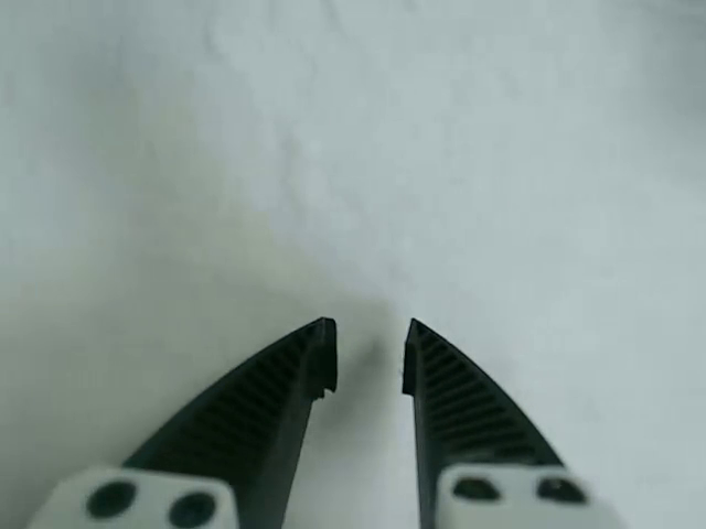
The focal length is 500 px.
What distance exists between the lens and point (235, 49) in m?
0.139

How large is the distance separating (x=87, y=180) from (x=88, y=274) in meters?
0.026

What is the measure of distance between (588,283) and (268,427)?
89 millimetres

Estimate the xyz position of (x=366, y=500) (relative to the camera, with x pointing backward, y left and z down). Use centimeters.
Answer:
(-13.2, -0.1, 6.2)

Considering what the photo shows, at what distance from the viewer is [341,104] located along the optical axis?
0.449 ft

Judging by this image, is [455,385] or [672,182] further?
[672,182]

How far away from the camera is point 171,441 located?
0.288 feet

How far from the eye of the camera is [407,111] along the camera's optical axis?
0.136 meters

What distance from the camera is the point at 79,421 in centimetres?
13.2

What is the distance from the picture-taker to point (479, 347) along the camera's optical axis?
13.1cm

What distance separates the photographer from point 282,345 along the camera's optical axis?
115mm

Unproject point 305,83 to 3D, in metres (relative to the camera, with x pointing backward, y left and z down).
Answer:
(-0.138, 0.016, -0.050)

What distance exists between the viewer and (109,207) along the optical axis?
13.7 centimetres

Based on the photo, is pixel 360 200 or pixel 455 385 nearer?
pixel 455 385

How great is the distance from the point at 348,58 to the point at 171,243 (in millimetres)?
70

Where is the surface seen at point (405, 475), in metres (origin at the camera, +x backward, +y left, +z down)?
(-0.131, -0.011, 0.056)

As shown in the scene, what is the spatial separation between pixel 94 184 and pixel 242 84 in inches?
1.93

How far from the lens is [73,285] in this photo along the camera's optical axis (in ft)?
0.444

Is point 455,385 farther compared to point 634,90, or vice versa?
point 634,90

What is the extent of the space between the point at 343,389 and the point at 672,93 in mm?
119

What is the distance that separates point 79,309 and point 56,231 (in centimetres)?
2.2
